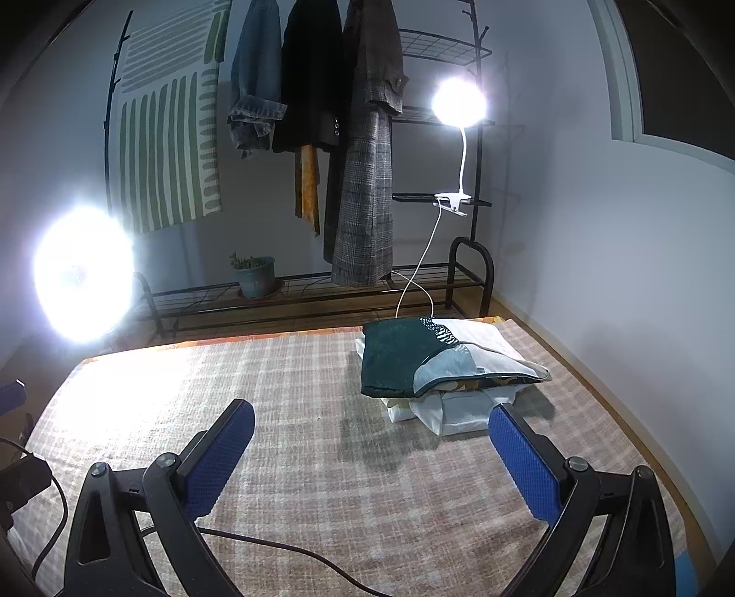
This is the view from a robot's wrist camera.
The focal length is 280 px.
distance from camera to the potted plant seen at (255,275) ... 87 cm.
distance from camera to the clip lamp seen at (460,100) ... 51 cm.
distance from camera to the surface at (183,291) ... 101 cm.
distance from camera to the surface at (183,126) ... 59 cm.
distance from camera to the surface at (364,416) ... 38 cm.
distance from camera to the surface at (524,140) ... 95 cm.
